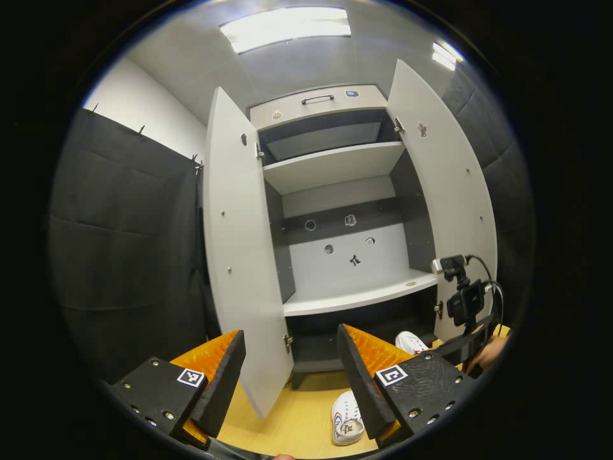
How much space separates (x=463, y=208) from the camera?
1.115 ft

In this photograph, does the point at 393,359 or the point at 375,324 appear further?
the point at 375,324

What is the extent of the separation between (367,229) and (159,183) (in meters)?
1.31

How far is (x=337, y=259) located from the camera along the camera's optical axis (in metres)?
0.73

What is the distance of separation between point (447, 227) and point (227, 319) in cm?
50.9

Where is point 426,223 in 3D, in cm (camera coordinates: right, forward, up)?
(34.6, 51.4, 2.1)

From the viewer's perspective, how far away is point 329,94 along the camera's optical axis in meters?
0.58

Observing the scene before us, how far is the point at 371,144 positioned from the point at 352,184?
223 mm

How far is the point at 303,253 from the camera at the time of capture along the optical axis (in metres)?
0.76

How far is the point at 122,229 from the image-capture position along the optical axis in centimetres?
77.3

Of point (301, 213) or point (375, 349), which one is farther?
point (301, 213)

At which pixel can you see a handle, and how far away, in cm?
(317, 99), 57.9 cm

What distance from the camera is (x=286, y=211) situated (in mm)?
794

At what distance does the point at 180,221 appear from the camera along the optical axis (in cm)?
112.3

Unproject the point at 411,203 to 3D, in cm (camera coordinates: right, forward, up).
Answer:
(34.0, 59.1, 9.7)

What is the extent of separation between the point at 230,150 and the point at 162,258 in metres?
1.02

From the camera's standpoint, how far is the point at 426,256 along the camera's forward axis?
538mm

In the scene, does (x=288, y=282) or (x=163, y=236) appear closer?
(x=288, y=282)
